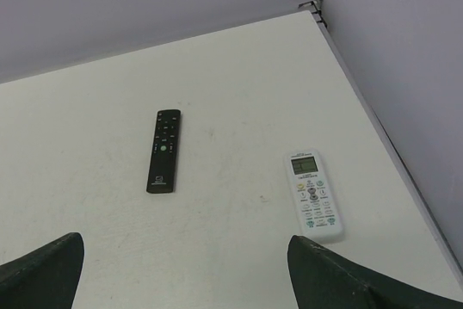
After a quarter turn to the right, which edge would the white remote control located at (x=319, y=219) be closer to, the top or bottom? Return JSON.
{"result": "bottom"}
If the display located at (x=302, y=165) were moved farther out on its current side of the gripper, which way would it go in the image, right or left? Return JSON.
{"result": "right"}
To put the white remote control located at (x=319, y=219) on the opposite side of the black remote located at (x=161, y=180) in the camera's view, should it be moved right or left? Return JSON.
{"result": "left"}
Going by the picture, should the black remote located at (x=161, y=180) be shifted right or left to make it less off-centre? Return JSON.
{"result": "right"}
To centre the display located at (x=302, y=165) in the next shot, should the wrist yaw right or left? Return JSON.
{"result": "right"}
